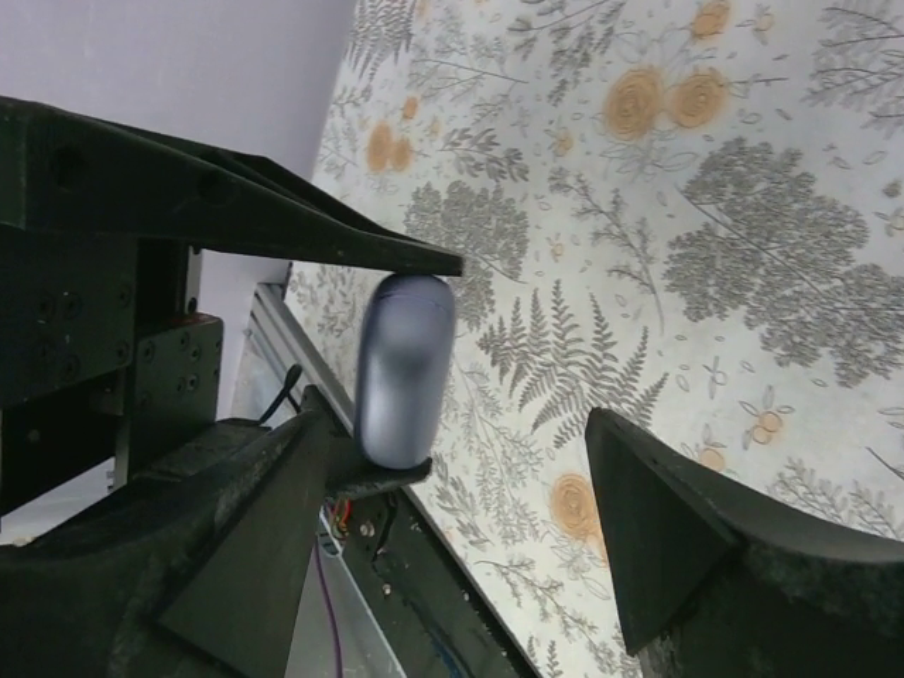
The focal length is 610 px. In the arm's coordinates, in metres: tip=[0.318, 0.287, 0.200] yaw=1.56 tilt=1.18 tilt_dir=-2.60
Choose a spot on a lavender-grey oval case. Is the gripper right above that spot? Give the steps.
Lavender-grey oval case: at (407, 342)
Going straight down, the gripper lands at: (806, 394)
Error right in the picture ≈ -0.020 m
Error up in the picture ≈ 0.020 m
Picture right, in the arm's axes = (cos(yaw), sin(yaw)) = (cos(1.56), sin(1.56)) = (0.011, 1.000)
Picture up, in the arm's axes = (-sin(yaw), cos(yaw)) = (-1.000, 0.011)
Move = error right * picture right + error up * picture up = -0.020 * (0.011, 1.000) + 0.020 * (-1.000, 0.011) = (-0.020, -0.020) m
Target = tip + move = (0.318, 0.287) + (-0.020, -0.020) = (0.298, 0.267) m
Length of the move = sqrt((-0.020)^2 + (-0.020)^2) = 0.028 m
Lined up (within 0.02 m)? 0.028 >= 0.02, so no
